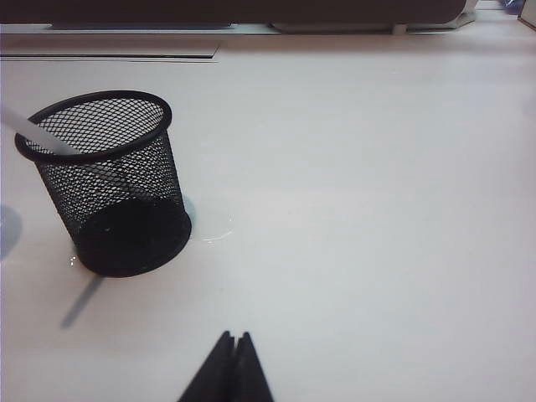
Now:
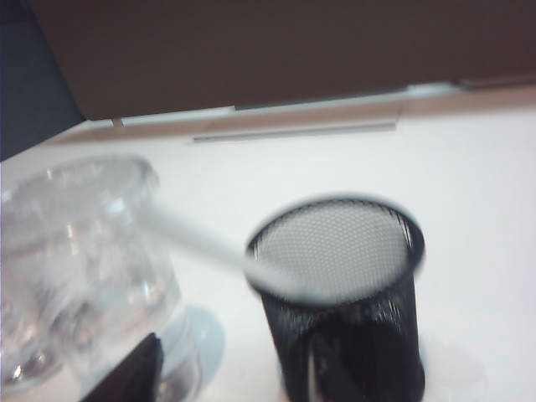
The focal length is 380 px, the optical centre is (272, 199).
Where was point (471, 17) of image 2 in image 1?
out of view
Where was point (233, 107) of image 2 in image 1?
[49, 25]
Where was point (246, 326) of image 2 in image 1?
[45, 214]
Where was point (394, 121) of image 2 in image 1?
[212, 53]
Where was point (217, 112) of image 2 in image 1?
[30, 29]
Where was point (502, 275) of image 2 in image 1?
[263, 165]
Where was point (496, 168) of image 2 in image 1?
[281, 94]
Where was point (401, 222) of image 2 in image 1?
[161, 103]
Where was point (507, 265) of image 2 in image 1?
[268, 158]
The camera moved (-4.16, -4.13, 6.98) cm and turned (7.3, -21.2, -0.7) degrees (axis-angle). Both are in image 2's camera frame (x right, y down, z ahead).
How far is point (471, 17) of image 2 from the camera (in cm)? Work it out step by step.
In image 1: out of view, so can't triangulate
Estimated depth ~ 57.4 cm
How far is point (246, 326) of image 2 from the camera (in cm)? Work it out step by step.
In image 1: (45, 214)
Lens distortion: small
Corrected for the turn = (45, 214) rotated by (-7.3, 21.2, 0.7) degrees = (206, 257)
Parallax in y = 257 - 326 = -69 px
Pixels from centre = 257 - 199 = 58 px
Depth = (focal length * move down - pixels from centre * move ahead) / parallax = (380 * (-4.13) - 58 * 6.98) / (-69) = (-1569.4 - 404.84) / (-69) = -1974.24 / (-69) = 28.6 cm
